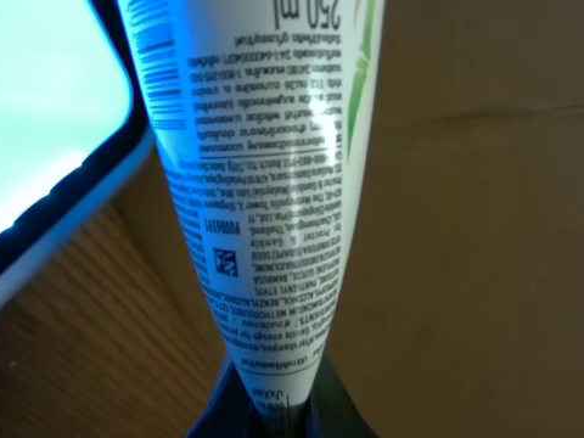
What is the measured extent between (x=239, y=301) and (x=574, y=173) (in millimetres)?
183

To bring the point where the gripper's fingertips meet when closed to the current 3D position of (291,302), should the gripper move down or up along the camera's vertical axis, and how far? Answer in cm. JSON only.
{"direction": "up", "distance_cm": 2.1}

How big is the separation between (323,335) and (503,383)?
0.315 m

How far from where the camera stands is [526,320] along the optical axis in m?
0.256

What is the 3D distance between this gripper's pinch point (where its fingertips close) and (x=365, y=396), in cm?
31.2

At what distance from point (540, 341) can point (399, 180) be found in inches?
6.67

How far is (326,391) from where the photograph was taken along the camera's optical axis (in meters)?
0.068

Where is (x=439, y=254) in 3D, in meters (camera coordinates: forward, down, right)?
(0.228, 0.020, 0.084)

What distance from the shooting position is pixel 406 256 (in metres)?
0.232

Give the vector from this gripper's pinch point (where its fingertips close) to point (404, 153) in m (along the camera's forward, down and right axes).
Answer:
(0.091, -0.065, 0.055)

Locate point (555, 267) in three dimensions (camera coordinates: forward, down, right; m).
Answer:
(0.221, 0.027, 0.146)

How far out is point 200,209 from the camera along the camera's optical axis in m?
0.061

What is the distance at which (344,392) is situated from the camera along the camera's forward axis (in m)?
0.068

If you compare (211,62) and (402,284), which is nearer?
(211,62)

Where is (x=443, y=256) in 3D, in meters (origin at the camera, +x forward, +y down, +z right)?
(0.228, 0.021, 0.087)

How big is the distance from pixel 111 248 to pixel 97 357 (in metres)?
0.055

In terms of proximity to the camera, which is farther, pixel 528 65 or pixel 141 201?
pixel 141 201

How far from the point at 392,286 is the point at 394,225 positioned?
0.054 meters

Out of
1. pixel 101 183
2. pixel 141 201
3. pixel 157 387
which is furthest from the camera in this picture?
pixel 157 387

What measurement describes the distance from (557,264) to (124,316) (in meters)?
0.241

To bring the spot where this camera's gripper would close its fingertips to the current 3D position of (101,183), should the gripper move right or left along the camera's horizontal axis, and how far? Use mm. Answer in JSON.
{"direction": "left", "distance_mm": 40}

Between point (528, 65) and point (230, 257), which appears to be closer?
point (230, 257)

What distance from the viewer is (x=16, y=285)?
0.078 metres

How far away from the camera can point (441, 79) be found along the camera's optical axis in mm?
160

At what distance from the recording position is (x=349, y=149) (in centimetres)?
6.3

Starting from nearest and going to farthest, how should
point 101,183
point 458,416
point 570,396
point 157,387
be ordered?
point 101,183 < point 157,387 < point 570,396 < point 458,416

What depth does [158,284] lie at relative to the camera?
0.250m
